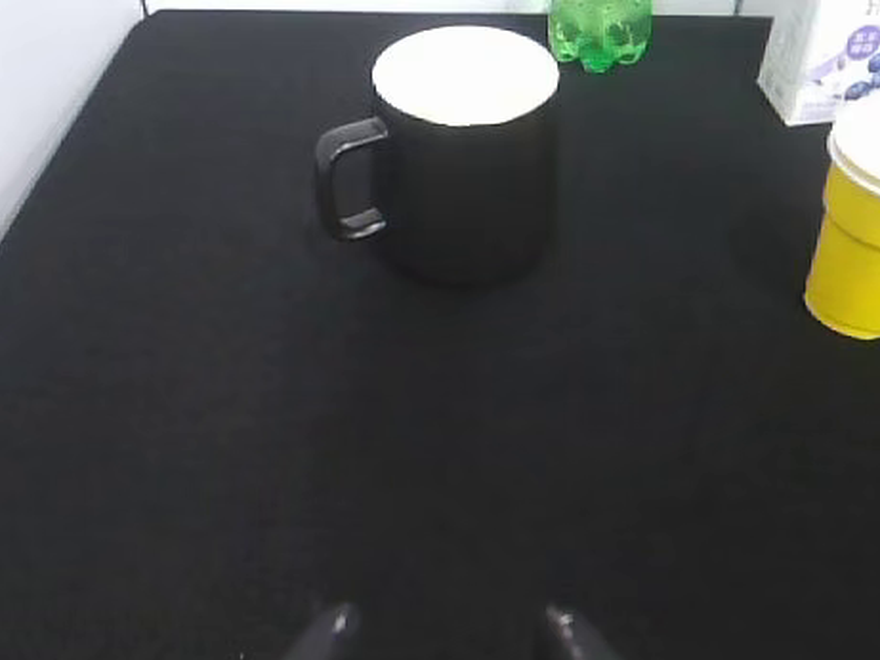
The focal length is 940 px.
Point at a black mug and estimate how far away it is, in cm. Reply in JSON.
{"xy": [457, 151], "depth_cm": 39.0}
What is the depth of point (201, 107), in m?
0.544
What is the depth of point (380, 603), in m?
0.324
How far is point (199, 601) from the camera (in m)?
0.326
